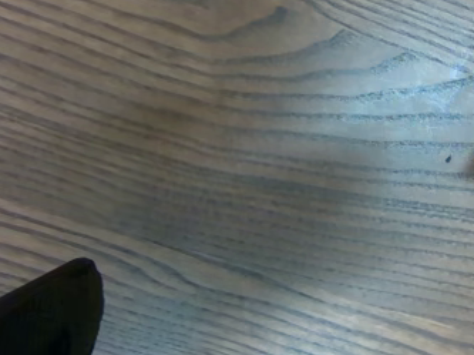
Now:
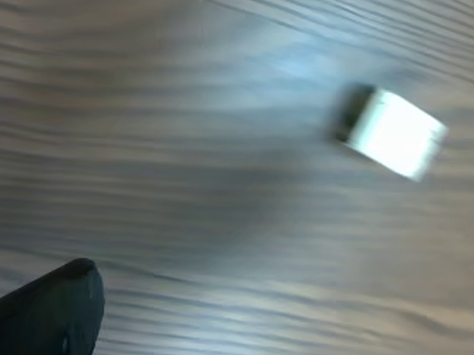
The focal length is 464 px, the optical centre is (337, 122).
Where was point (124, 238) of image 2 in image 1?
[270, 251]
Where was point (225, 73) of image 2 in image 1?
[375, 104]
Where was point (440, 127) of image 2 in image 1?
out of view
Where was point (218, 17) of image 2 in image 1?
[373, 51]
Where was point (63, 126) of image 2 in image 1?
[229, 143]
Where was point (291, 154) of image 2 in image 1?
[431, 187]
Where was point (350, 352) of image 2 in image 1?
out of view
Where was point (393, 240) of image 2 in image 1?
out of view
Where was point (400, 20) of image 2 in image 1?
out of view
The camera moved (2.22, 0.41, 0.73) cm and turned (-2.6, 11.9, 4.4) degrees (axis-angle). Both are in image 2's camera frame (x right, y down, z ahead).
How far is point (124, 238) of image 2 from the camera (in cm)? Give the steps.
Match in image 1: (270, 251)
Lens distortion: small
Without the rotation = (270, 251) rotated by (2.6, -11.9, -4.4) degrees = (179, 243)
Shift in x = 179 - 124 = 55 px
Pixels from centre = 179 - 337 = -158 px
Depth = (focal length * move right - pixels from centre * move ahead) / shift = (464 * 2.22 - (-158) * 0.73) / 55 = (1030.08 - (-115.34)) / 55 = 1145.42 / 55 = 20.8 cm
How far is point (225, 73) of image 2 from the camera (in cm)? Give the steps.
Match in image 1: (375, 104)
Lens distortion: small
Without the rotation = (375, 104) rotated by (2.6, -11.9, -4.4) degrees = (276, 84)
Shift in x = 276 - 225 = 51 px
Pixels from centre = 276 - 337 = -61 px
Depth = (focal length * move right - pixels from centre * move ahead) / shift = (464 * 2.22 - (-61) * 0.73) / 51 = (1030.08 - (-44.53)) / 51 = 1074.61 / 51 = 21.1 cm
